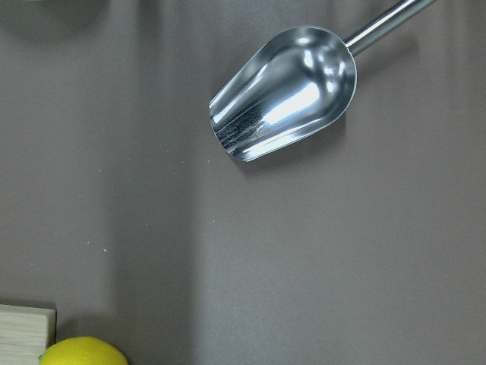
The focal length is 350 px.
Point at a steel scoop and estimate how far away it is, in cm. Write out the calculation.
Pixel: (284, 92)
Endpoints: (285, 30), (352, 98)
Span in the image = √((352 − 285)² + (98 − 30)²) = 95 px
Physical span ≈ 8.9 cm
Distance = focal length × physical span ÷ span in the image = 350 × 8.9 ÷ 95 = 32.8 cm
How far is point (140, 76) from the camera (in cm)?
36.7
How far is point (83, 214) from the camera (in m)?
0.370
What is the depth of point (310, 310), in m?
0.367
